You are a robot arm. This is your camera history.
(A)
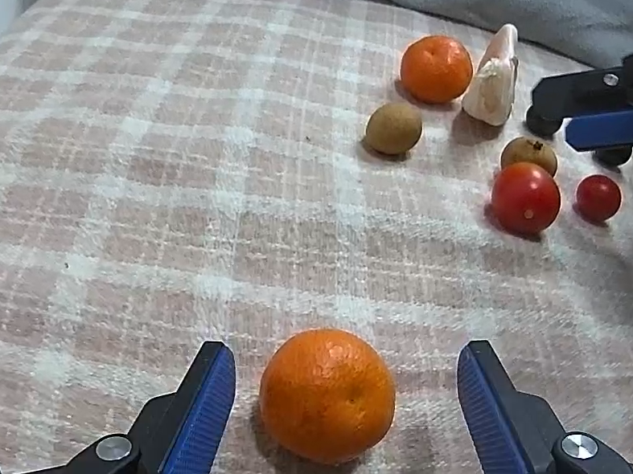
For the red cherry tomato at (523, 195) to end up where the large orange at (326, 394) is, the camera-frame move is 0.080 m to the left, 0.053 m down and 0.085 m back.
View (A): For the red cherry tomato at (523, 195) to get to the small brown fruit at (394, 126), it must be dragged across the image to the left.
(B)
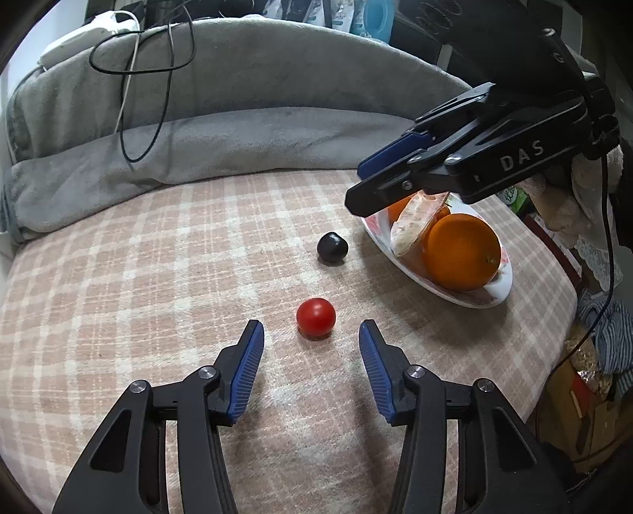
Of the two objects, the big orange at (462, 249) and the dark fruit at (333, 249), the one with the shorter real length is the dark fruit.
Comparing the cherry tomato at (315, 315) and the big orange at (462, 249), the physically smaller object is the cherry tomato.
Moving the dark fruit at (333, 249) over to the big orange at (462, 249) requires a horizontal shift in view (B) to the right.
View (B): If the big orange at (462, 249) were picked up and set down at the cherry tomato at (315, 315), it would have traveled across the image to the left.
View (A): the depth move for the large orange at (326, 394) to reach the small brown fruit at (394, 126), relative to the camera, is farther
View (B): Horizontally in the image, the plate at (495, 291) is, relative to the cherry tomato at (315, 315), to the right.
